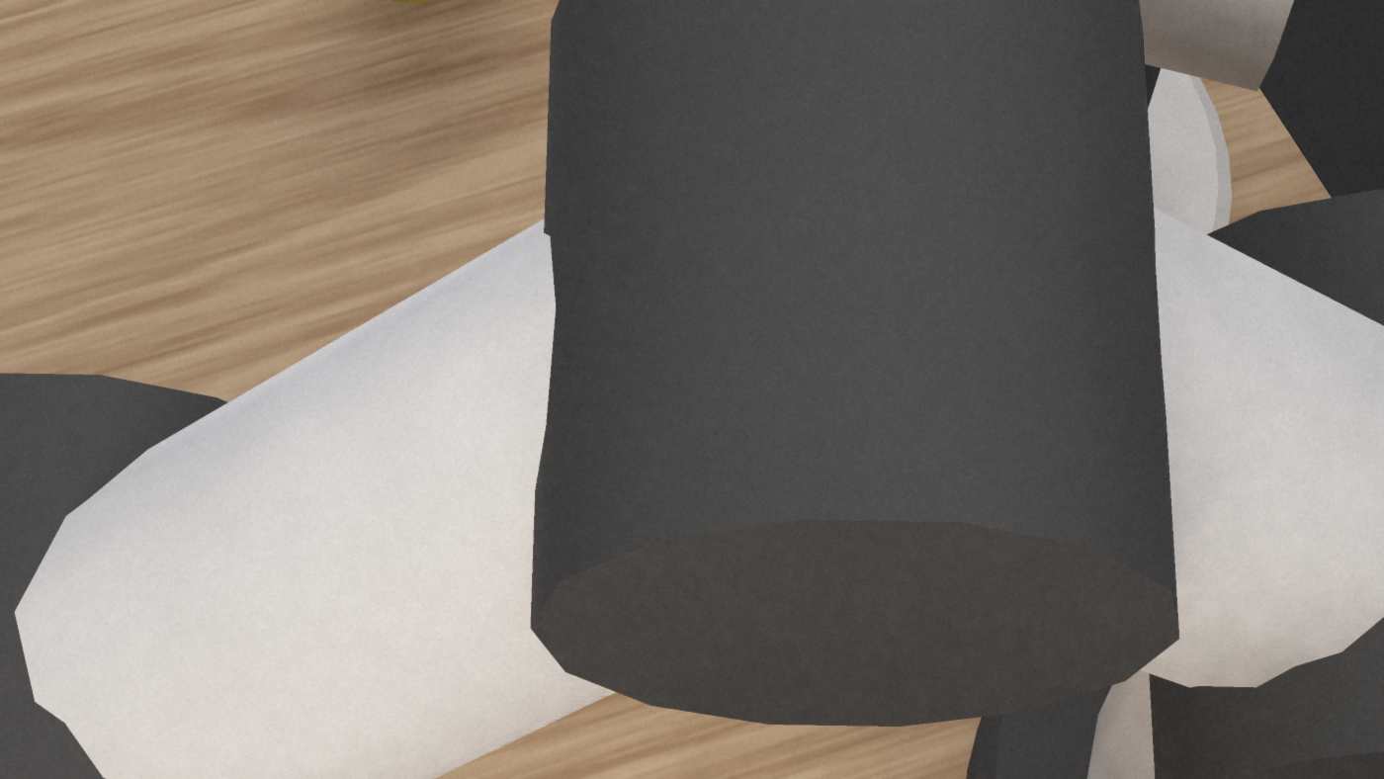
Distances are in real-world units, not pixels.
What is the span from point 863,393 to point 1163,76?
0.367 m

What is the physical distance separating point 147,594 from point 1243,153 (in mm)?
388

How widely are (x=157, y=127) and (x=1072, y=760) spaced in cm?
28.7

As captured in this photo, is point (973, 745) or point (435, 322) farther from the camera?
point (973, 745)

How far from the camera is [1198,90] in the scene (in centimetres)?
71.0

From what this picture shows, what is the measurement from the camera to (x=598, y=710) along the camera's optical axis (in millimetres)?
680

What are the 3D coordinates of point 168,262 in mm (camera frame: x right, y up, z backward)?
(-132, 32, -726)

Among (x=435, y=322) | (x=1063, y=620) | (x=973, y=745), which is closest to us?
(x=1063, y=620)

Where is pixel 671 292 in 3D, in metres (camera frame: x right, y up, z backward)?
(-0.003, 0.013, -0.378)

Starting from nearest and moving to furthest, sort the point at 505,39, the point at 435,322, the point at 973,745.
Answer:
the point at 435,322 < the point at 973,745 < the point at 505,39

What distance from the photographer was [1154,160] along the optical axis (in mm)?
700

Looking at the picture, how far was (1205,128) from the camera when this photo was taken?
0.704m

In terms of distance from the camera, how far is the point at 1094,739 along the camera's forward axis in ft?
2.098

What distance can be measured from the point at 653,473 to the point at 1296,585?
0.404ft

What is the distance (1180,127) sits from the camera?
70.4cm

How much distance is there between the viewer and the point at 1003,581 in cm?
37.7

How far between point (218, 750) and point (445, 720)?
0.037 metres

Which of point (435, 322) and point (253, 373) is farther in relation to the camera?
point (253, 373)

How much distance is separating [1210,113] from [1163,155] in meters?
0.018

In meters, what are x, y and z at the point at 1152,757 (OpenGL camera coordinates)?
(0.092, -0.073, -0.572)

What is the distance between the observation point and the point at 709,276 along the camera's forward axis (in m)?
0.376

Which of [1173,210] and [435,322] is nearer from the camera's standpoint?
[435,322]

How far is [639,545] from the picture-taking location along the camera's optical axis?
1.205 feet
